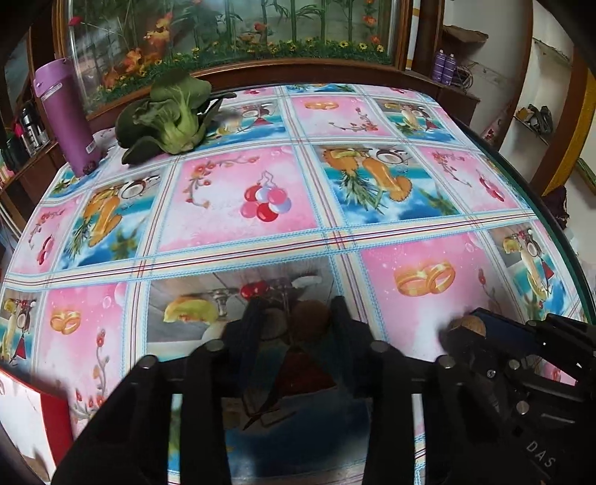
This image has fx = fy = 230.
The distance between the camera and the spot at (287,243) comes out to 156 mm.
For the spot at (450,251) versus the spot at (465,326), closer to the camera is the spot at (465,326).
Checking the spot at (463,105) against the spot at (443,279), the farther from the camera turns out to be the spot at (463,105).
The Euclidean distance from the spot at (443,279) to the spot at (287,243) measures 115 mm.
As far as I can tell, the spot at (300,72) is 855 mm from the camera.
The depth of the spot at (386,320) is 122 mm.
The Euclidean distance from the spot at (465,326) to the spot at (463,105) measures 1555 mm.
